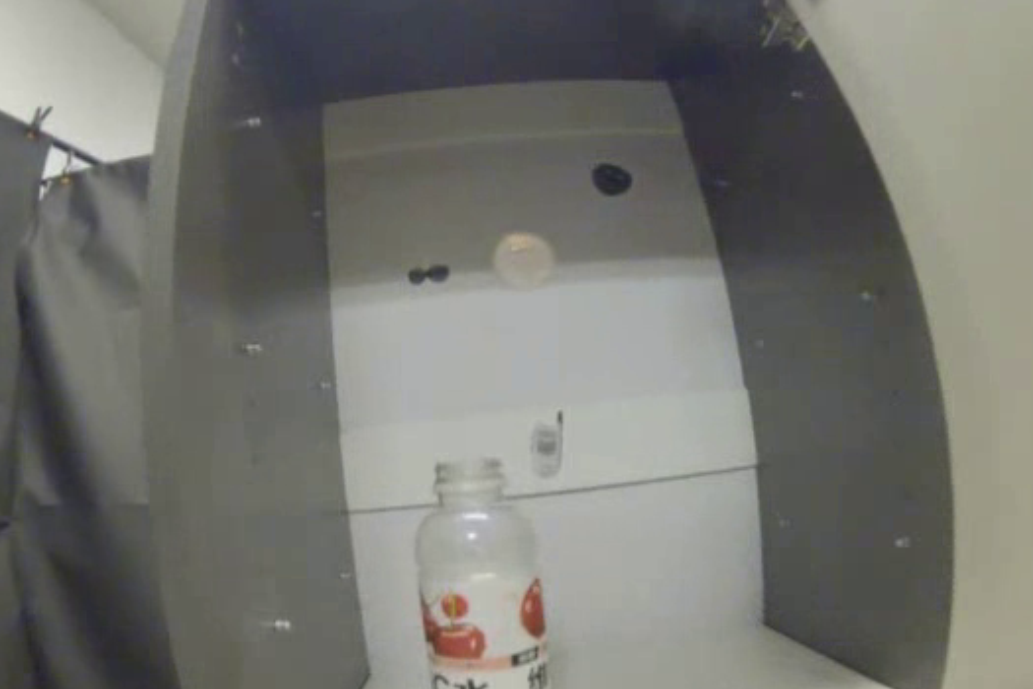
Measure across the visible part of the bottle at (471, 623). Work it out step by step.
True span ~ 6.4 cm
Edges: (423, 628), (543, 618)
Apparent span = sqrt((543 - 423)**2 + (628 - 618)**2) = 120 px
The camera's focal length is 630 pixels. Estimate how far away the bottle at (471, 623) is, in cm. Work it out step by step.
Depth = focal length * true span / apparent span = 630 * 6.4 / 120 = 33.6 cm
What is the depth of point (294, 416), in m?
0.417
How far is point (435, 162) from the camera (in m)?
0.580
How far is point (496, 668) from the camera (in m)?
0.305
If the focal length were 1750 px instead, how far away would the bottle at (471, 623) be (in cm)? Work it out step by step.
Depth = focal length * true span / apparent span = 1750 * 6.4 / 120 = 93.3 cm
